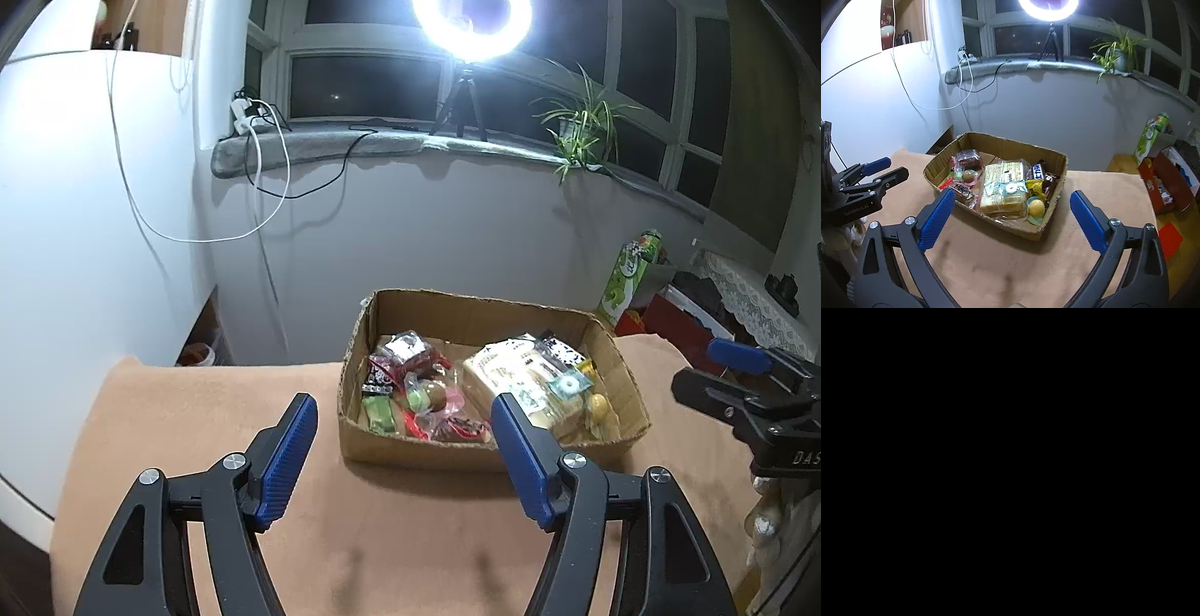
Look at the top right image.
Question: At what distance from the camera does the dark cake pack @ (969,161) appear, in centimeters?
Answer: It's about 32 cm away.

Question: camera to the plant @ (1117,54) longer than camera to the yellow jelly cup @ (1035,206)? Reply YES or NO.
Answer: YES.

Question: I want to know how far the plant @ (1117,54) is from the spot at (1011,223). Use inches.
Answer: It's about 26 in.

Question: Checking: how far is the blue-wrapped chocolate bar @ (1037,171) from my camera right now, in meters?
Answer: The blue-wrapped chocolate bar @ (1037,171) sits about 0.27 m away.

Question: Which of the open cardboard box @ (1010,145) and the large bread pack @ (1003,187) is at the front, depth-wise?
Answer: The large bread pack sits closer.

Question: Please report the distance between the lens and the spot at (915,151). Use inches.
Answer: Maybe 22 in.

